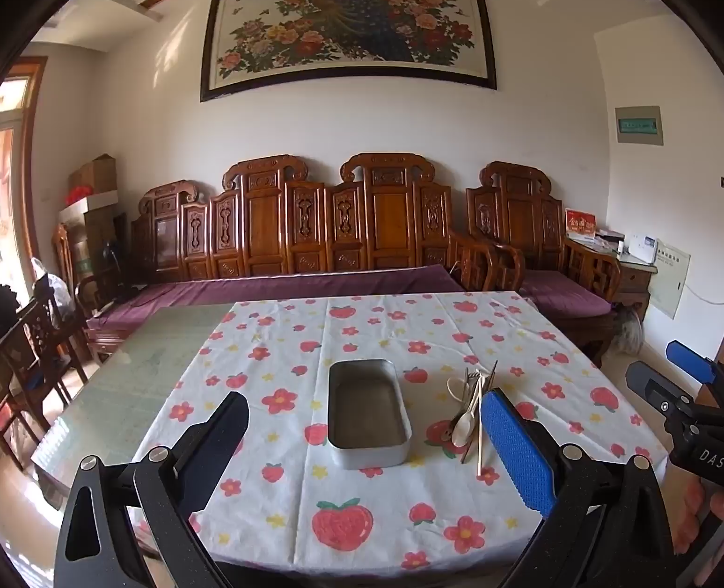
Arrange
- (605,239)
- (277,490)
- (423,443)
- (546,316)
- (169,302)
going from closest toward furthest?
1. (277,490)
2. (423,443)
3. (546,316)
4. (169,302)
5. (605,239)

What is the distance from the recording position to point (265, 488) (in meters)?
0.330

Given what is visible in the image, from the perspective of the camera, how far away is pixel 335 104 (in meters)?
1.375

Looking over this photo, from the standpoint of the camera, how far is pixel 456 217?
1.595m

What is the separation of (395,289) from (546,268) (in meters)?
1.072

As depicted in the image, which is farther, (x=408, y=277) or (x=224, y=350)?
(x=408, y=277)

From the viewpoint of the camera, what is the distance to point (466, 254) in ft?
4.207

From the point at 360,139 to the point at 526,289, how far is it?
3.875 feet

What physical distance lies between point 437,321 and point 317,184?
1.095 metres

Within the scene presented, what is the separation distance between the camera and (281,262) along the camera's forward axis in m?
1.568

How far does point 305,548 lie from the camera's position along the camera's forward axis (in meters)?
0.246

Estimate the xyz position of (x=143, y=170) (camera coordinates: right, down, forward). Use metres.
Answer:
(-1.505, -0.884, 1.428)

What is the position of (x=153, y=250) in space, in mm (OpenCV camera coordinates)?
(-1392, -317, 1541)

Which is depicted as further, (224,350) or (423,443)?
(224,350)

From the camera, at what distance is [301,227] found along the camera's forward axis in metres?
1.541

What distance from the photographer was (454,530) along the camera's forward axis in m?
0.261

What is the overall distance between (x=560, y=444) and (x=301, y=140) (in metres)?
1.718

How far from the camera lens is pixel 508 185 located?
148.9 centimetres

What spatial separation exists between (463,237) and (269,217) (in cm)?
104.8

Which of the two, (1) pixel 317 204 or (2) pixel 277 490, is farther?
(1) pixel 317 204

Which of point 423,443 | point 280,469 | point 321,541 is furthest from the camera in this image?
point 423,443

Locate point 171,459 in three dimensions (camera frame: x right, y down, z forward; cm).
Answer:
(-5.6, 4.7, 6.0)

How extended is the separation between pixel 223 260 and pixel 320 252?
59.6 centimetres
